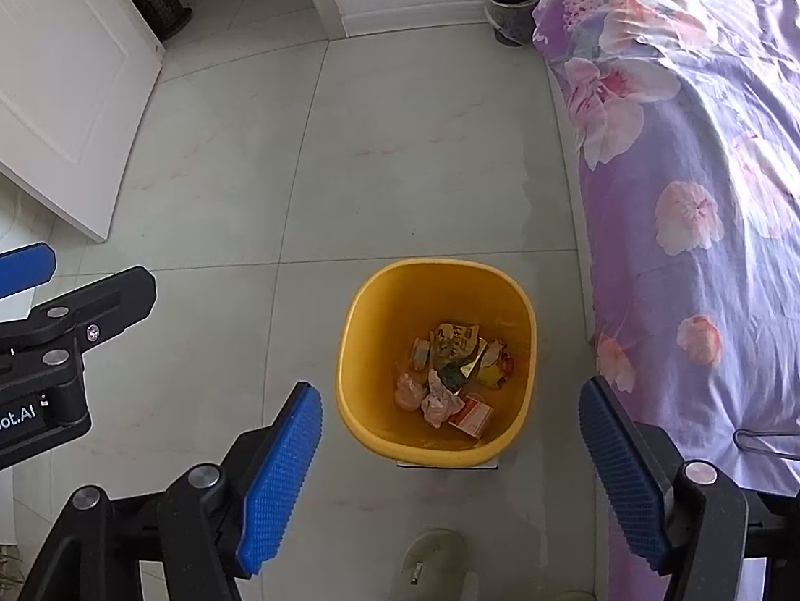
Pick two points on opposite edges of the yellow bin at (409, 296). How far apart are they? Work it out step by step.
Real size ≈ 23.1 cm
Edge pixels: (426, 465), (447, 259)
Apparent size = √((447 - 426)² + (465 - 259)²) = 207 px
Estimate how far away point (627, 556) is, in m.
0.331
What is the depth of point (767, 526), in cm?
6.4
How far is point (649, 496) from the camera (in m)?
0.076
